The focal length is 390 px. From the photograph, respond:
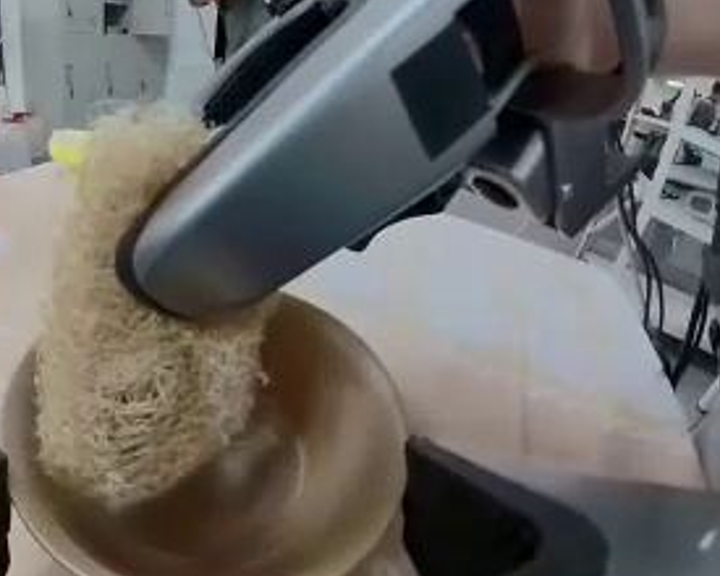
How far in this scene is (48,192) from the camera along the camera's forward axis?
0.258 metres

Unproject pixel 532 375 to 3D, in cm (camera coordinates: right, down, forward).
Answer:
(9.8, 4.9, 23.1)

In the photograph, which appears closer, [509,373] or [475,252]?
[509,373]

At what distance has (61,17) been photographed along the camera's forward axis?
1335mm

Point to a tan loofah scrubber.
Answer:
[124,344]

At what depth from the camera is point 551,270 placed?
366 mm

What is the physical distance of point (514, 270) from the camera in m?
0.347

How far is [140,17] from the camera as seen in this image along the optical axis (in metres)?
1.856

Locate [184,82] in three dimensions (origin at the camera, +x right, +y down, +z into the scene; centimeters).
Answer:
(-113.3, -145.4, 232.2)

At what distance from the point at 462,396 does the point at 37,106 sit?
2574 mm

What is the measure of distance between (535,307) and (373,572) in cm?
23.3

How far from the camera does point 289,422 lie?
143 millimetres

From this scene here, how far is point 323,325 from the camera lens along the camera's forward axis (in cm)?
14.1

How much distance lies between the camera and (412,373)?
0.675 ft

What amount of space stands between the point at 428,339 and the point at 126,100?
2.590 metres

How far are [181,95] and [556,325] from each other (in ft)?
9.184

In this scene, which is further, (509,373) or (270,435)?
(509,373)

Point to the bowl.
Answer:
(286, 501)

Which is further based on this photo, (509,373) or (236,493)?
(509,373)
